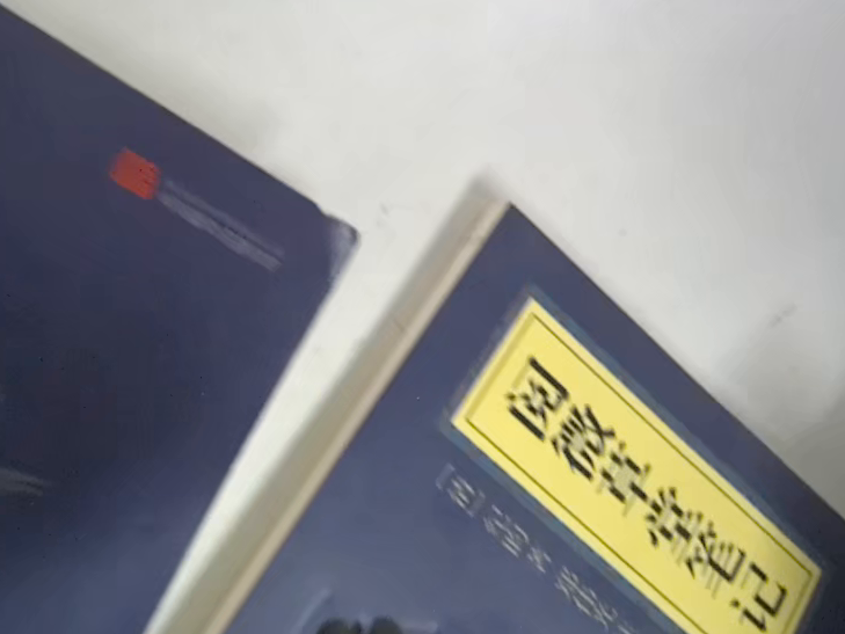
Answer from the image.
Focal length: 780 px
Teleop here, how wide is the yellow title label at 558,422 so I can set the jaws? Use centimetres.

Around 3.1 cm

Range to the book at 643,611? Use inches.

Around 6.6 in

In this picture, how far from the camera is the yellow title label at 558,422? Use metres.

Around 0.167 m

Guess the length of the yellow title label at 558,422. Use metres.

Around 0.095 m

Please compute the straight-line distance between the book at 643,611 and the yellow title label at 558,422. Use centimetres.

Around 4.3 cm

